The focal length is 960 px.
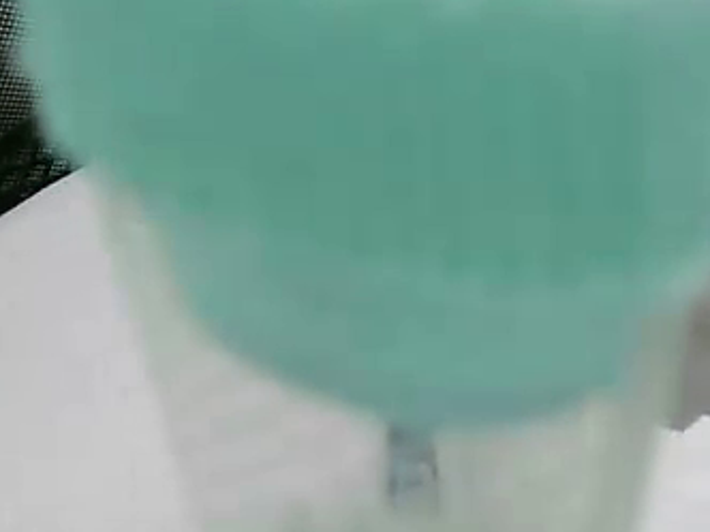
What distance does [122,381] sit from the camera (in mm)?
328

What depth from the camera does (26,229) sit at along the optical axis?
40.4 centimetres

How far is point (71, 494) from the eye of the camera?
301 mm

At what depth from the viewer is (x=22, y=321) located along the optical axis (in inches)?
14.39

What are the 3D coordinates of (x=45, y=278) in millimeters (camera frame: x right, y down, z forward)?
(-116, 6, 379)

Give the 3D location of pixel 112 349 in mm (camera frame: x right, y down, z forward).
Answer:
(-83, 29, 340)

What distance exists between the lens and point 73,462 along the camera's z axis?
30.9cm

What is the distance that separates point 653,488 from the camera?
241mm

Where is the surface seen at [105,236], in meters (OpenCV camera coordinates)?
(-0.096, -0.011, 0.387)

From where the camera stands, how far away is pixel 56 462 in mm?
312

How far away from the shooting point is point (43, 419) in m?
0.326

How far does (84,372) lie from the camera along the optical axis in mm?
337
